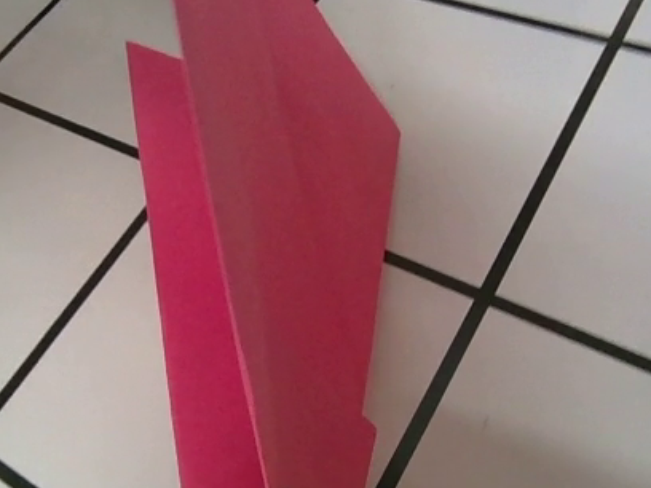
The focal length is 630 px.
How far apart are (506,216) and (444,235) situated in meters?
0.018

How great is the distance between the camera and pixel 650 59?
20.3 cm

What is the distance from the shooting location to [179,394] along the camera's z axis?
0.158 m

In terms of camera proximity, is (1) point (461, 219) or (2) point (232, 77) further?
(1) point (461, 219)

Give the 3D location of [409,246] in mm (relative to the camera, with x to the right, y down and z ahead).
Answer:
(23, 1, 176)

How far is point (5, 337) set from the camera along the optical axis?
17.1 cm

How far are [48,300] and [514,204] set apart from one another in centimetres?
13.5

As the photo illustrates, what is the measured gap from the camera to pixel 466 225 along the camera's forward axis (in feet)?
0.582

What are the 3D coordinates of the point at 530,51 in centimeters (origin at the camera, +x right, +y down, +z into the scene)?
(6.4, -6.0, 21.0)

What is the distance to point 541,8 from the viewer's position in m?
0.220

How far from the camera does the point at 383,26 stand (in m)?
0.223

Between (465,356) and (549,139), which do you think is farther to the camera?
(549,139)

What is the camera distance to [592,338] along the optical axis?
0.157 meters

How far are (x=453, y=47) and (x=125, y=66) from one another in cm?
11.4

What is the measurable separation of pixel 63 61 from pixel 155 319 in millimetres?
120

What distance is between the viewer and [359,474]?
0.464 feet
